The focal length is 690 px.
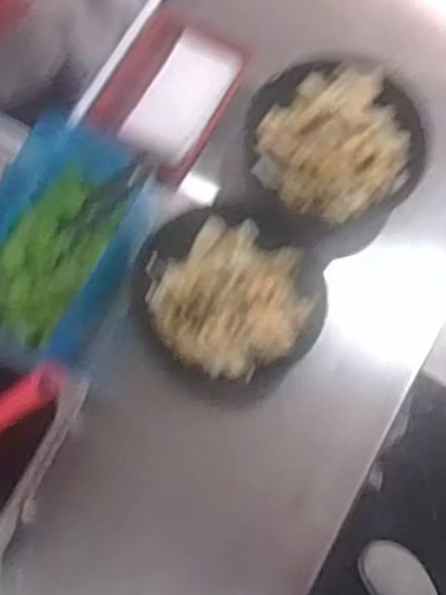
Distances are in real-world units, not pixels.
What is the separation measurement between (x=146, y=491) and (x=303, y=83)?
0.443 meters

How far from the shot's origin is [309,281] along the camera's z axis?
655mm

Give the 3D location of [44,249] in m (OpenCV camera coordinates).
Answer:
(-0.174, -0.046, 0.676)

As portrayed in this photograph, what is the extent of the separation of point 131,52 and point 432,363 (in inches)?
41.44

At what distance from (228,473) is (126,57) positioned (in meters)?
0.461

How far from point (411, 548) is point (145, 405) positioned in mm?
868

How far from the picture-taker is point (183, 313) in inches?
25.70

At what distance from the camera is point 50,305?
2.186 feet

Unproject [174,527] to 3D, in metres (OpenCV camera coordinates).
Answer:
(-0.048, 0.227, 0.672)

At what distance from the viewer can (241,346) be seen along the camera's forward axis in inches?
24.92

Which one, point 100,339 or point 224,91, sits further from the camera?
point 224,91

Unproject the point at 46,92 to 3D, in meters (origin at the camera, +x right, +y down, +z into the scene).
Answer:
(-0.182, -0.211, 0.720)

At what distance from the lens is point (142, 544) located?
0.669 m

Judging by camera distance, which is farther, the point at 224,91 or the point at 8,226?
the point at 224,91

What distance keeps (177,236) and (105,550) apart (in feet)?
1.036

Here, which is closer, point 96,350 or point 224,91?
point 96,350

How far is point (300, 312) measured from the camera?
25.42 inches

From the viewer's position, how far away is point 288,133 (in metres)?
0.697

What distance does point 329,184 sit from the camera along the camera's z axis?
0.682m

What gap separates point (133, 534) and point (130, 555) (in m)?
0.020

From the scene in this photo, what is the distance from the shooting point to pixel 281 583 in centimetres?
63.7
